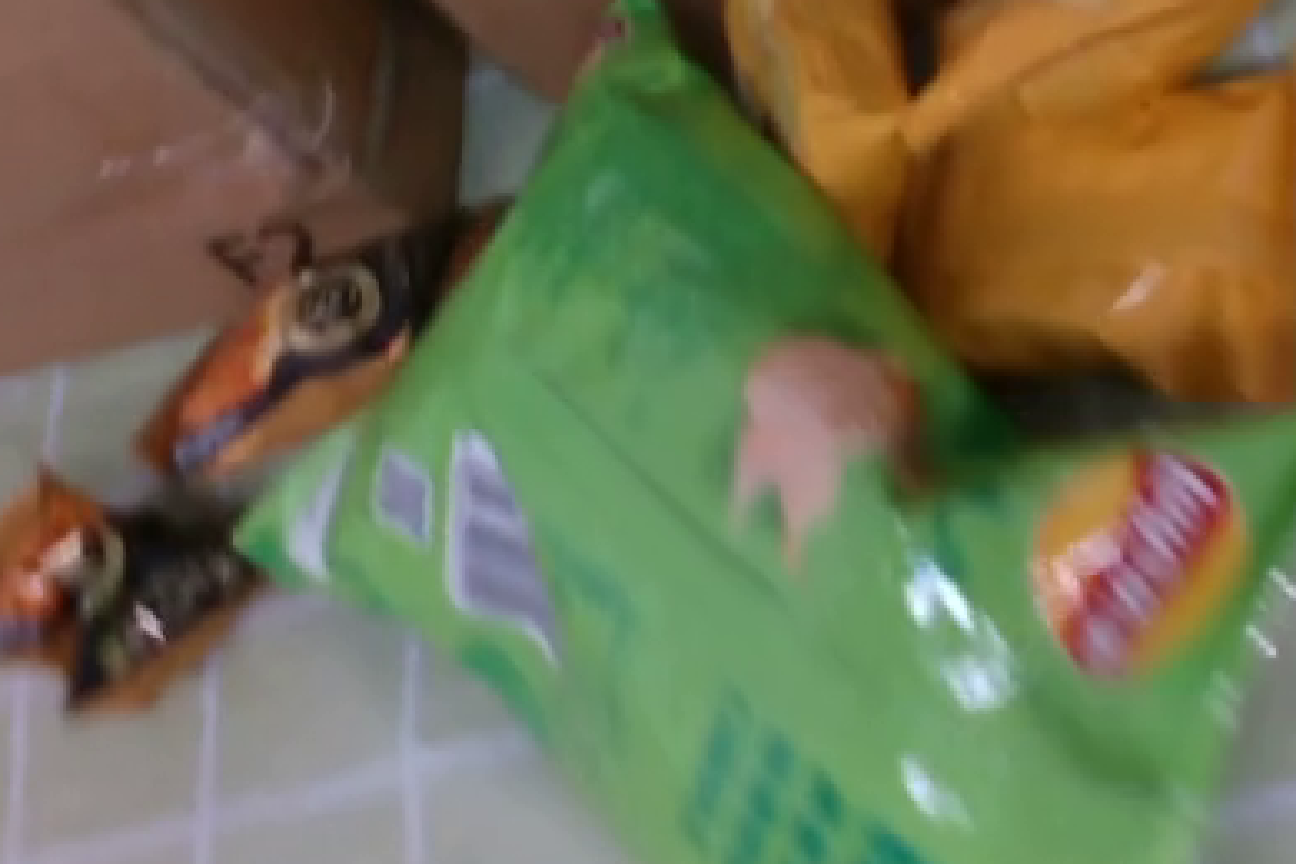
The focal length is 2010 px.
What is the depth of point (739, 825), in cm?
30.5
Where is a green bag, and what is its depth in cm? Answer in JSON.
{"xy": [782, 629], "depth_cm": 29.8}
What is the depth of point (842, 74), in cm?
34.7
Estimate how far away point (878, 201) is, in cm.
36.2
